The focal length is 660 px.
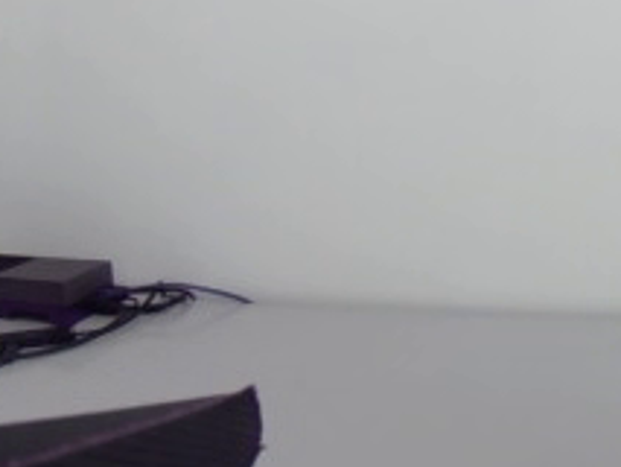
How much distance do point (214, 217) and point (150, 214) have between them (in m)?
0.099

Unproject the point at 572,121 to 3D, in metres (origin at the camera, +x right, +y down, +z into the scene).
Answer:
(0.300, -0.132, 0.714)

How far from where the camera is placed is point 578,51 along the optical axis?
69.7 cm

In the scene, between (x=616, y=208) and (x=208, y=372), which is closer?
(x=208, y=372)

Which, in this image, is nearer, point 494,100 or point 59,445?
point 59,445

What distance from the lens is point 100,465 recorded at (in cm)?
7.3

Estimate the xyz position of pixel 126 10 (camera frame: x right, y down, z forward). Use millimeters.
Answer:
(-263, -299, 851)

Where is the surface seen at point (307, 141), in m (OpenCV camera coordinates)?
(-0.005, -0.112, 0.811)

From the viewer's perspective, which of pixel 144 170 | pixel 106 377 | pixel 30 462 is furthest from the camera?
pixel 144 170

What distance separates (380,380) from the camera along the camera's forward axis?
0.600 metres

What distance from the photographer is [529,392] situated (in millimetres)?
551

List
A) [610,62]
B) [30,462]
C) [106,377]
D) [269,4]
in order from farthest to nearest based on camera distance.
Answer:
1. [269,4]
2. [610,62]
3. [106,377]
4. [30,462]

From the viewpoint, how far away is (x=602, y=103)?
70.0 cm

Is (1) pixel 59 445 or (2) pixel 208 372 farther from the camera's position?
(2) pixel 208 372

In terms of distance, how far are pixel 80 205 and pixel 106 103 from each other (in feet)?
0.497

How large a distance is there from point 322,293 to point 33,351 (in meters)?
0.367

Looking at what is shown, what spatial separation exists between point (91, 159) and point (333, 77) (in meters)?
0.370

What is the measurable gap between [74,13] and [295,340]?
1.840 ft

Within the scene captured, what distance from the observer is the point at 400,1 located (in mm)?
746

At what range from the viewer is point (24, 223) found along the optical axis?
96.4 centimetres

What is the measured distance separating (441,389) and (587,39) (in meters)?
0.435

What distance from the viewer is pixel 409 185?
2.572 ft

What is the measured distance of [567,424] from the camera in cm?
48.3
